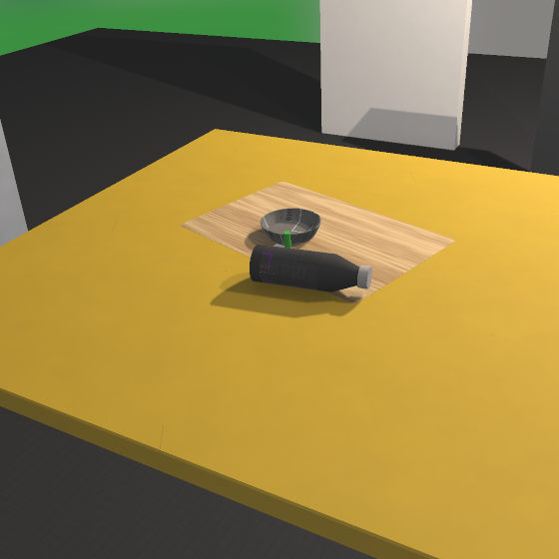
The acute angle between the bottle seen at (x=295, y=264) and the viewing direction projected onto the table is 69 deg.
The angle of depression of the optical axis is 30 deg.
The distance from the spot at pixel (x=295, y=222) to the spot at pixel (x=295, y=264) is 212 mm.
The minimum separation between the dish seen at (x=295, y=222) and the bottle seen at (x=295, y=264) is 73 mm.
